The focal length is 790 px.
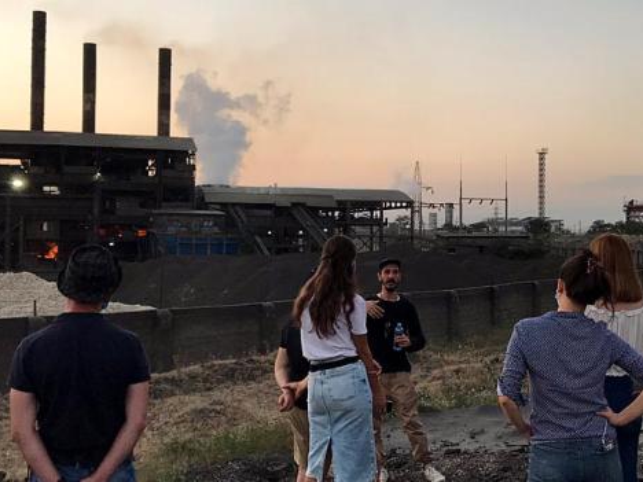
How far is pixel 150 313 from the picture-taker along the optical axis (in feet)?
54.8

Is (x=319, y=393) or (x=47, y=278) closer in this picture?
(x=319, y=393)

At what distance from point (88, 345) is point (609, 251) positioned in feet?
9.01

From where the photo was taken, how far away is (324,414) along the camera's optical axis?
13.9ft

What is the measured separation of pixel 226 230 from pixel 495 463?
44.6 m

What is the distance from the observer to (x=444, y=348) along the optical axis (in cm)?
1836

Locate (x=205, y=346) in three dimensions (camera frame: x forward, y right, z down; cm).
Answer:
(1731, -253, 231)

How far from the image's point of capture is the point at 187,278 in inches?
1375

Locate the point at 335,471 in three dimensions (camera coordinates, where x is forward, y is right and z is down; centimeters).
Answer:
(426, 8, 125)

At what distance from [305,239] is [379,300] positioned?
50366mm

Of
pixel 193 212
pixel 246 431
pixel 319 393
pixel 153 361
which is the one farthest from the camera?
pixel 193 212

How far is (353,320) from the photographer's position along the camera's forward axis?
13.9 ft

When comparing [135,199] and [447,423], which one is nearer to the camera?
[447,423]

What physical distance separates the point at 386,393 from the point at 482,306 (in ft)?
54.1

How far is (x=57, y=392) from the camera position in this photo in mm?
2826

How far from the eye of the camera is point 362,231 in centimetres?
7891

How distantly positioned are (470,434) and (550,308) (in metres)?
17.4

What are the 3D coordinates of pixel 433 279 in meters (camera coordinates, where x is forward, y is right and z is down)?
(29.23, 4.16, 1.43)

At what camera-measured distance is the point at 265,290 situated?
97.1 ft

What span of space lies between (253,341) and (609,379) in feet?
46.9

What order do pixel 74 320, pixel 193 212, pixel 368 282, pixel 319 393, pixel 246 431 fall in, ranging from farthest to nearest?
pixel 193 212 > pixel 368 282 > pixel 246 431 > pixel 319 393 > pixel 74 320

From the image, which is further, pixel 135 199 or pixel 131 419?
pixel 135 199

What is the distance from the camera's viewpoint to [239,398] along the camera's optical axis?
12602mm
